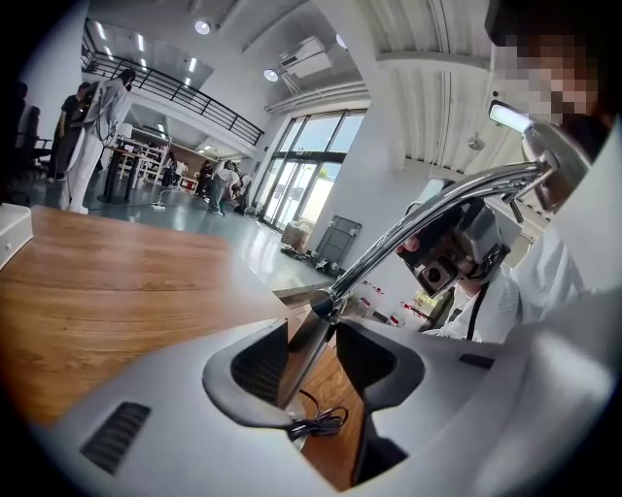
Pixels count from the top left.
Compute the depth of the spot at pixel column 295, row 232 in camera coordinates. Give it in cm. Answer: approx. 346.4 centimetres
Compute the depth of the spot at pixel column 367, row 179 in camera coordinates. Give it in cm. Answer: approx. 276.8 centimetres
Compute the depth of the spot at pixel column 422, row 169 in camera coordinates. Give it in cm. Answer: approx. 209.3 centimetres
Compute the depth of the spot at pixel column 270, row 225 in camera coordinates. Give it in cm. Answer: approx. 468.3 centimetres
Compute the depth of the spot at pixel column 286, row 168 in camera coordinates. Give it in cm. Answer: approx. 466.6 centimetres
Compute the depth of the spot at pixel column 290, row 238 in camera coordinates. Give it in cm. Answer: approx. 351.5 centimetres
